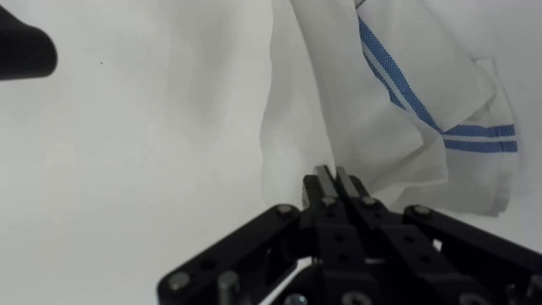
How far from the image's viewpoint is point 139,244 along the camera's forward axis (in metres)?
0.42

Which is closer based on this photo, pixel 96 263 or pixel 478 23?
pixel 478 23

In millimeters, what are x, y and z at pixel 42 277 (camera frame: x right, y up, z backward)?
(-351, -191, -478)

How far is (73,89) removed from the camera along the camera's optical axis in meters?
0.36

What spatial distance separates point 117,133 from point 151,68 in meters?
0.09

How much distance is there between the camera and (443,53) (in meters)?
0.26

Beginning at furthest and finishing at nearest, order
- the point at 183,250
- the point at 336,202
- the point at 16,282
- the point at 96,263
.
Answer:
1. the point at 16,282
2. the point at 96,263
3. the point at 183,250
4. the point at 336,202

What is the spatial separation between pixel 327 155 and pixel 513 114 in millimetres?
208

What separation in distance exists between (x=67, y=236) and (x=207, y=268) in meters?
0.45

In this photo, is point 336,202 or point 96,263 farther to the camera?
point 96,263

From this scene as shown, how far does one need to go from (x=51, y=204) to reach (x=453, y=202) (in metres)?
0.49

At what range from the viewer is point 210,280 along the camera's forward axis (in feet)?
0.28

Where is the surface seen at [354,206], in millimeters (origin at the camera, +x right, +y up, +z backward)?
(34, -22, -128)

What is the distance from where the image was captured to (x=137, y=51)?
12.95 inches

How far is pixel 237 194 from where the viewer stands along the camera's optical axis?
1.187ft

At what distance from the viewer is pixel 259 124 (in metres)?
0.33

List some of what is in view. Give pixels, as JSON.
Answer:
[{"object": "towel", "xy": [380, 127]}]

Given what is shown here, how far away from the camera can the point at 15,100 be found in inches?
14.98
